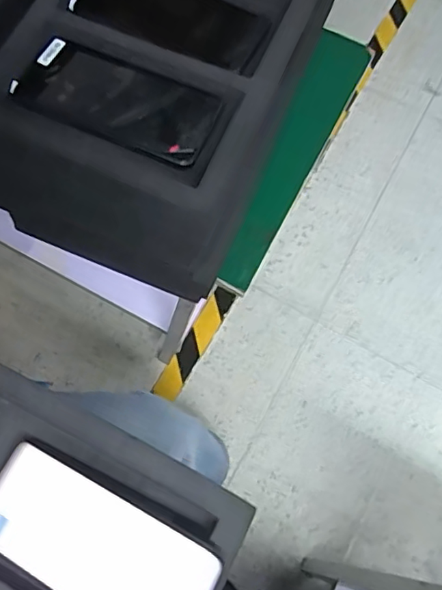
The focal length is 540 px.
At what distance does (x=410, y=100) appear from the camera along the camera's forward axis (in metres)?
1.399

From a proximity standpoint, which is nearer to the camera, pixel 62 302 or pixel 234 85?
pixel 234 85

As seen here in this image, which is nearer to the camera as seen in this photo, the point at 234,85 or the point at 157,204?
the point at 157,204

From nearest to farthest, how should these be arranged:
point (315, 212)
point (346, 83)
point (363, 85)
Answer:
point (346, 83) → point (315, 212) → point (363, 85)

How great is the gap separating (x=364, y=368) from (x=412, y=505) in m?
0.259

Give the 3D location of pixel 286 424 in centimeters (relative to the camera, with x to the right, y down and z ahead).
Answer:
(11.8, 25.0, 106.7)

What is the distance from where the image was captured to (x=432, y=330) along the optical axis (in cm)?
117.6

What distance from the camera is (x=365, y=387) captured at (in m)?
1.111

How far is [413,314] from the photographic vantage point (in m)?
1.192

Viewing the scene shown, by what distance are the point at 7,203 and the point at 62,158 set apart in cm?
12.6

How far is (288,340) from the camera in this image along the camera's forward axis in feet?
3.664

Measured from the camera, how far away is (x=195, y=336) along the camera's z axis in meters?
1.069

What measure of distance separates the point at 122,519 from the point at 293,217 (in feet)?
3.148

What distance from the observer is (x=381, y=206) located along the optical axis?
1274mm

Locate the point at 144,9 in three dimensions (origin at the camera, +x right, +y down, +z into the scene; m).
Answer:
(-0.073, -0.261, 0.499)

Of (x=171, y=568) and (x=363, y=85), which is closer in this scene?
(x=171, y=568)

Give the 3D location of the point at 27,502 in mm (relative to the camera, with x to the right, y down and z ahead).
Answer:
(-133, 143, 351)

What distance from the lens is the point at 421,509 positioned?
1.057m

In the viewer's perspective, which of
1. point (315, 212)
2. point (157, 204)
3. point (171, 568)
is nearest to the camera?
point (171, 568)

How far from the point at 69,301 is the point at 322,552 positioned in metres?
0.663

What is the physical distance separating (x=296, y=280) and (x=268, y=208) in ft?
1.884

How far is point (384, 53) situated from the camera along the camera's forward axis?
1.423 meters

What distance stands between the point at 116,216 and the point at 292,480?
0.747 meters
